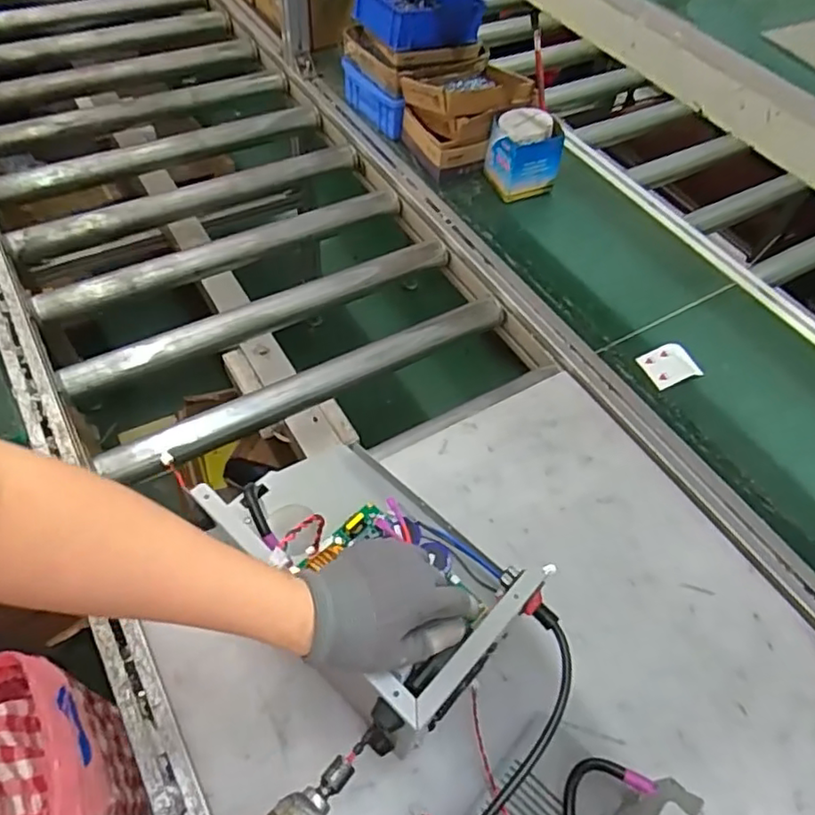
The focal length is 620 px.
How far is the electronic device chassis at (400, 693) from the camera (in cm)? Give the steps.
Endpoints: (195, 486), (463, 689)
Actual size ~ 29.4 cm
Size in pixels = sqrt((463 - 195)**2 + (689 - 486)**2) = 336 px
Depth = focal length * actual size / size in pixels = 620 * 29.4 / 336 = 54.2 cm
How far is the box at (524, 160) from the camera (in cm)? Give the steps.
Endpoints: (524, 107), (524, 199)
Actual size ~ 15.5 cm
Size in pixels = 199 - 107 = 92 px
Depth = focal length * actual size / size in pixels = 620 * 15.5 / 92 = 104.5 cm
